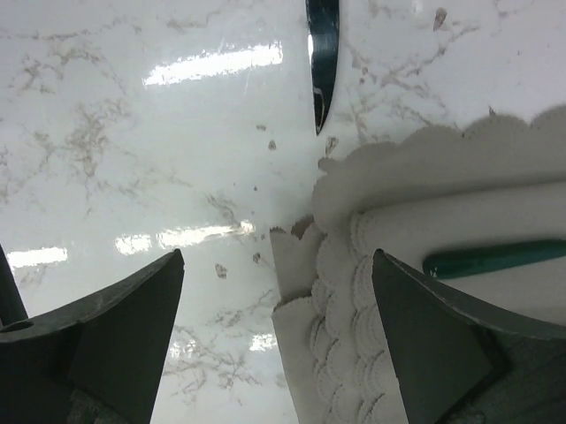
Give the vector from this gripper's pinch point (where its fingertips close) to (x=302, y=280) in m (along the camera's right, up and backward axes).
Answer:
(0.014, -0.020, -0.057)

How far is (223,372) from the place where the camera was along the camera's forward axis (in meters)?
0.24

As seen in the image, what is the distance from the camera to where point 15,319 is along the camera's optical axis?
0.24 m

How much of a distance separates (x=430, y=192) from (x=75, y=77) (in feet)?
0.69

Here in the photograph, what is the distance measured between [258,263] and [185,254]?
0.154ft

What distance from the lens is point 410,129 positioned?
19.5 centimetres

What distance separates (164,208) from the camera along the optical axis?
21.2cm

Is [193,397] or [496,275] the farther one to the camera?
[193,397]

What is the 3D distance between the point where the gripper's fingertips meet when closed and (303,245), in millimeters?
50

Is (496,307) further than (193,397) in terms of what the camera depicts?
No

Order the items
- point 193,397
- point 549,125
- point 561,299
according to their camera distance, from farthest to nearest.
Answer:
point 193,397 > point 561,299 > point 549,125

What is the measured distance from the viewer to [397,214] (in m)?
0.19

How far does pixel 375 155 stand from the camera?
194 mm

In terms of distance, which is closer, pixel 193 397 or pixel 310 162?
pixel 310 162

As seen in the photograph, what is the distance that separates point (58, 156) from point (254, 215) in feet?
0.40

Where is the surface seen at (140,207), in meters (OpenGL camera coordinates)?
(-0.087, 0.003, -0.212)

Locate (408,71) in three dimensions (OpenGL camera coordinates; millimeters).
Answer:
(69, 77, -187)

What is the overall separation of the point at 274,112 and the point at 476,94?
112mm

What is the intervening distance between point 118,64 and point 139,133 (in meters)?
0.04

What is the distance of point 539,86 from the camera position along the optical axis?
0.19m

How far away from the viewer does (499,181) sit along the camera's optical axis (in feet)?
0.64

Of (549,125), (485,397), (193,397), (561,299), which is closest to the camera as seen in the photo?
(485,397)

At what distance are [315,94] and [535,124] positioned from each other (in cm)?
12.4

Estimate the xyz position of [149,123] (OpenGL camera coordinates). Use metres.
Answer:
(-0.076, 0.052, -0.198)

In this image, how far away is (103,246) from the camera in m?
0.22

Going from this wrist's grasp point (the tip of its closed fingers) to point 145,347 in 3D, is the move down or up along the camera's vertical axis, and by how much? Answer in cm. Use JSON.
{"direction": "down", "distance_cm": 2.2}

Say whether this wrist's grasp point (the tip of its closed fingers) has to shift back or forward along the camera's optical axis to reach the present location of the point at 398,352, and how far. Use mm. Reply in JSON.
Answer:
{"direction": "back", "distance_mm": 31}
